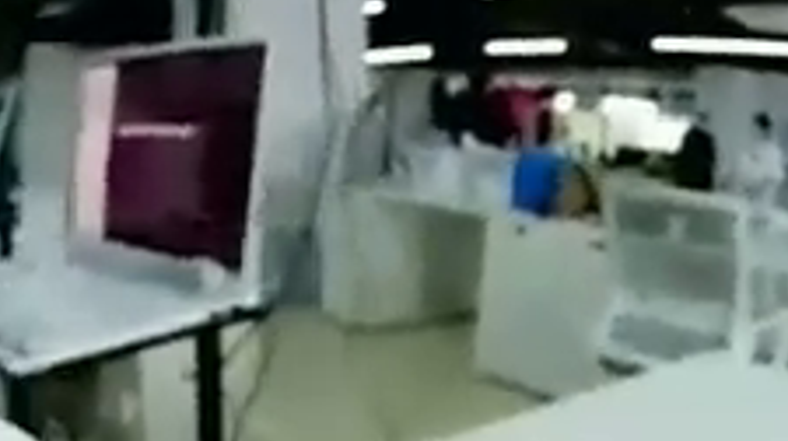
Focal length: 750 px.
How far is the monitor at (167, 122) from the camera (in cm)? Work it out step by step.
Real size: about 22.9 cm
Edges: (158, 258), (173, 45)
Size in the image = sqrt((173 - 158)^2 + (258 - 45)^2) = 214 px
Depth = focal length * real size / size in the image = 750 * 22.9 / 214 = 80.3 cm
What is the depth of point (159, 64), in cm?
75.9
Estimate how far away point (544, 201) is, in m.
2.954
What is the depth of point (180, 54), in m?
0.733
